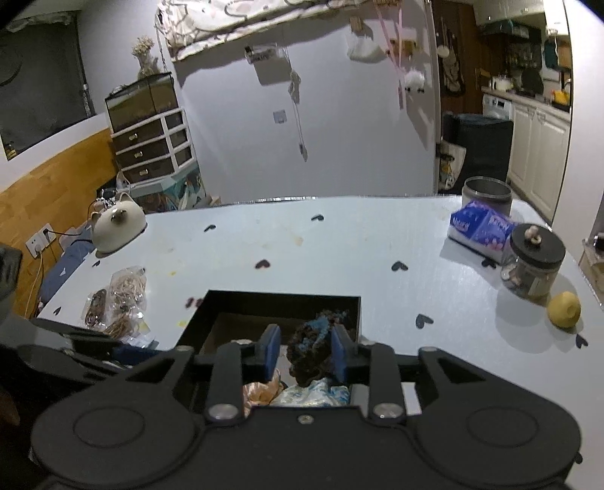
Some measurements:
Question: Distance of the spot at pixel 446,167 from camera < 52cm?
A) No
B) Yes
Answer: A

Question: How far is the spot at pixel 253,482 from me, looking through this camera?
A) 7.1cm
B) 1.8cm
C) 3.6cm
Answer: C

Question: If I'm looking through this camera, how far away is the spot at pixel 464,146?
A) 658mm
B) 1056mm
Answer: B

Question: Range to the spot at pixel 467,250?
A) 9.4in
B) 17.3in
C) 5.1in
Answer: B

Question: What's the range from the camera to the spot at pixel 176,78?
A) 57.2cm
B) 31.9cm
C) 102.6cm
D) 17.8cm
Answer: C

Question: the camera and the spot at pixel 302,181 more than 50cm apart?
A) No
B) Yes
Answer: B

